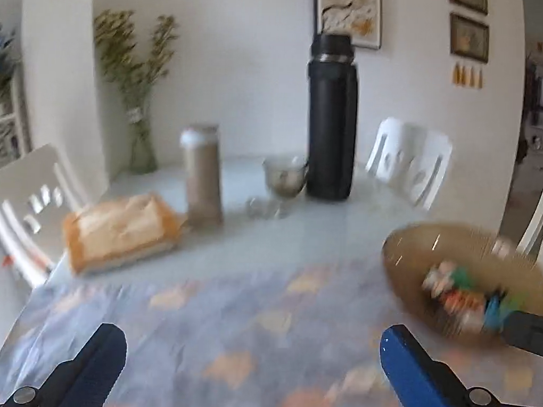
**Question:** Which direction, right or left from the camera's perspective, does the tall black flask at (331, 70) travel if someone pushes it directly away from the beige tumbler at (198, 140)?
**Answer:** Right

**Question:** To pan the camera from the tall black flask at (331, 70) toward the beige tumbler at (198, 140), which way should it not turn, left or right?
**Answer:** Right

